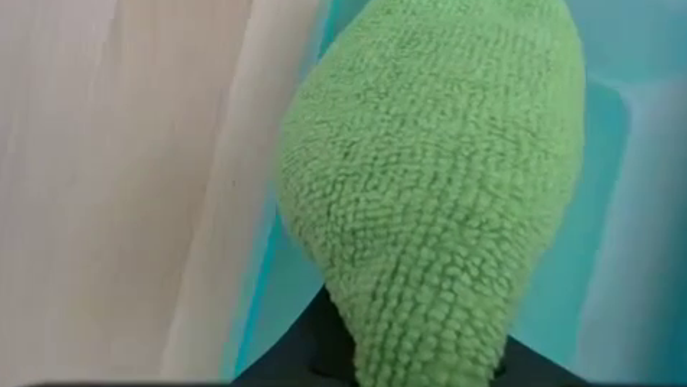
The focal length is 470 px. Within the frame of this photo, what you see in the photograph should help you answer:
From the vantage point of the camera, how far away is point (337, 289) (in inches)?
3.41

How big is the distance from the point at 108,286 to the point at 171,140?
0.060 meters

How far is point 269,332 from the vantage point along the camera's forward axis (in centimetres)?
19.1

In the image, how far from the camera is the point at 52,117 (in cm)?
16.5

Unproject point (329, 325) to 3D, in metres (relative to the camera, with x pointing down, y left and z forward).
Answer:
(0.020, 0.002, 0.071)

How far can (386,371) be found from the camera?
0.071m

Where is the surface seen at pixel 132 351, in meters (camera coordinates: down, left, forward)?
(0.061, 0.082, 0.175)

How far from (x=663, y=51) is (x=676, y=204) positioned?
0.080m

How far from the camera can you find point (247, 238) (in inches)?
7.43

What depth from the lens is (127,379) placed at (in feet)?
0.573

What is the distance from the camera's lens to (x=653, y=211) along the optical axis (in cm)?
25.1

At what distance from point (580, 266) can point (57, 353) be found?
0.238m

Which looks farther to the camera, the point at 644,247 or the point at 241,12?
the point at 644,247

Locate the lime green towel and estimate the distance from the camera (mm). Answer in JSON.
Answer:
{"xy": [439, 197], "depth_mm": 88}

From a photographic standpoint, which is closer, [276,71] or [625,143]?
[276,71]

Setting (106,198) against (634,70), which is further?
(634,70)

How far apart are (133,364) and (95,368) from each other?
0.044 ft

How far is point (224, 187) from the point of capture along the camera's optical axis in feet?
0.609
